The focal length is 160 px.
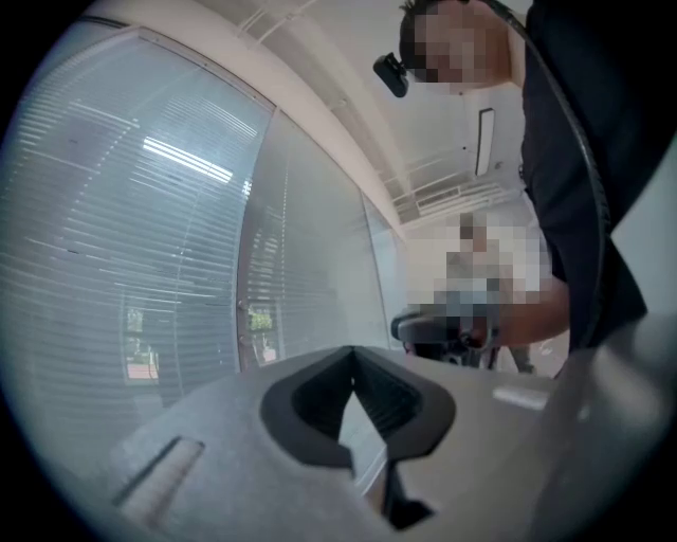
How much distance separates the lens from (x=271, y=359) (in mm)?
396

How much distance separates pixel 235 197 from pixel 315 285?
43.0 centimetres

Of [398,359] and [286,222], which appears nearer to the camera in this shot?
[398,359]

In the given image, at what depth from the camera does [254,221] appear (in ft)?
1.526

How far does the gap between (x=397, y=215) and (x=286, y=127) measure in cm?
257.2

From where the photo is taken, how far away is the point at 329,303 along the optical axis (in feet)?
2.229

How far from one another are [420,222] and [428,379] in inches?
123.74

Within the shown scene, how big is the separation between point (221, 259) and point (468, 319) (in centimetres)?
52.7

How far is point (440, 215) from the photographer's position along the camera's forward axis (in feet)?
8.282

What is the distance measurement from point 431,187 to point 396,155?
3.026 feet

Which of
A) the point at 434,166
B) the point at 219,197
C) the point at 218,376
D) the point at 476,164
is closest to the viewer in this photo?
the point at 218,376

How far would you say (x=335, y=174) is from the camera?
41.93 inches

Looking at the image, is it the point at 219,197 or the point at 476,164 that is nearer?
the point at 219,197

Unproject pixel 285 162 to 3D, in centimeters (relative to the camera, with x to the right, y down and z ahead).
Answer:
(-28.3, -49.7, 64.8)

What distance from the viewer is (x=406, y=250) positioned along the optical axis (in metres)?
2.736

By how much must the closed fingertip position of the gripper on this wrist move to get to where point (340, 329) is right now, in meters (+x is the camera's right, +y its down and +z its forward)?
(-0.031, 0.226, 0.583)

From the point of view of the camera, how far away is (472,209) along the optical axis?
7.297 feet

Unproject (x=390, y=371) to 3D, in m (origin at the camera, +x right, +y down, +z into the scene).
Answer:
(0.022, 0.050, 0.068)

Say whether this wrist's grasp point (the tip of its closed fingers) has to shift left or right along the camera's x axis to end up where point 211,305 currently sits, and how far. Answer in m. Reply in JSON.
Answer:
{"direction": "left", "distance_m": 0.333}

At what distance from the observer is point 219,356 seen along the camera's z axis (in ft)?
0.967

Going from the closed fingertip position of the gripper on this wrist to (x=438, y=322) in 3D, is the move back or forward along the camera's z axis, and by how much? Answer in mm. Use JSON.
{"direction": "forward", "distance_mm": 46}

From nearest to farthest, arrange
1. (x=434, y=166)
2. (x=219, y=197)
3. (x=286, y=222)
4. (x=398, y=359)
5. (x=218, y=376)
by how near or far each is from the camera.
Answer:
(x=398, y=359) < (x=218, y=376) < (x=219, y=197) < (x=286, y=222) < (x=434, y=166)

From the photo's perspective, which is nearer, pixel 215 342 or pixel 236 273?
pixel 215 342

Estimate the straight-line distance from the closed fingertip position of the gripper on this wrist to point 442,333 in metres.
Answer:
0.111

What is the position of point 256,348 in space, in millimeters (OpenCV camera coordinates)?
(-238, 218, 371)

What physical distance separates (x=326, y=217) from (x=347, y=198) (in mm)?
401

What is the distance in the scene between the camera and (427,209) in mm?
2596
